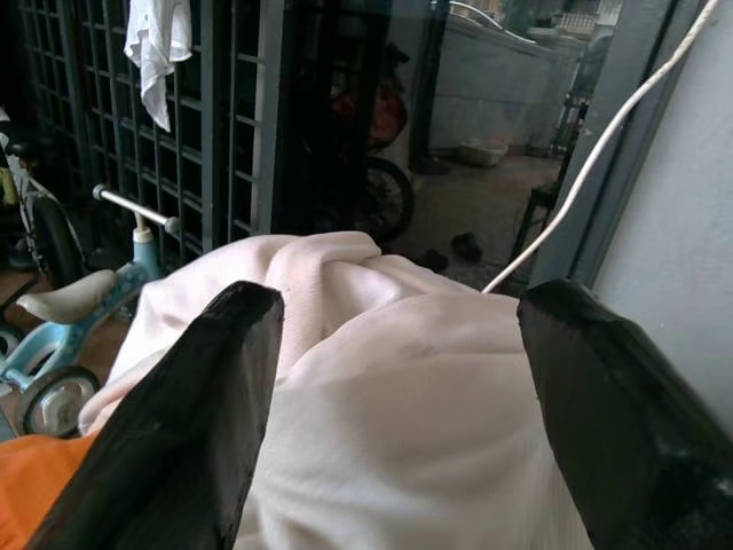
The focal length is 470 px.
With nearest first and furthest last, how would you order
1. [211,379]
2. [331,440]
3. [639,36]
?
[211,379]
[331,440]
[639,36]

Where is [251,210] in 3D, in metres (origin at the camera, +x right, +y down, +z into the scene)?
(-0.277, -0.148, 1.145)

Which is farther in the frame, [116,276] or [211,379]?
[116,276]

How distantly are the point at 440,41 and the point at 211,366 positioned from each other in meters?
0.97

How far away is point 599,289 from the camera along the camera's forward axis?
698mm

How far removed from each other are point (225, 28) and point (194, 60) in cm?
14.4

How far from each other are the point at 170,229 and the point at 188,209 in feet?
0.70

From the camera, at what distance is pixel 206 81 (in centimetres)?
107.7

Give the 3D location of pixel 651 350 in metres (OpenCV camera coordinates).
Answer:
(0.043, 0.012, 0.069)

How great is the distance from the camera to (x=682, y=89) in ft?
1.90

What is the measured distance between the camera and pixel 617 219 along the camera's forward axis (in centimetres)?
62.6

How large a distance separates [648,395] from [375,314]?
8.1 cm

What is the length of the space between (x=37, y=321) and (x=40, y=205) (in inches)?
12.65

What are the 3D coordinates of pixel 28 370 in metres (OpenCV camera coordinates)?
(-0.778, 0.231, 1.083)

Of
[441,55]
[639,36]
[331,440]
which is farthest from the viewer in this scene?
[441,55]

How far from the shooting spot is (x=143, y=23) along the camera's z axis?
112.2 cm

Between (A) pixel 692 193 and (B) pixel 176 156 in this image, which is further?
(B) pixel 176 156

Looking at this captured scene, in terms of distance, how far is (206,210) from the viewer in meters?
1.21

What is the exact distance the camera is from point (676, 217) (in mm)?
615

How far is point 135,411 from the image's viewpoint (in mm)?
62

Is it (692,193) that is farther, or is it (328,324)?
(692,193)

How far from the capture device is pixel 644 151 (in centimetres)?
58.7

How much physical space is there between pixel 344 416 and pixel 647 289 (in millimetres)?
676
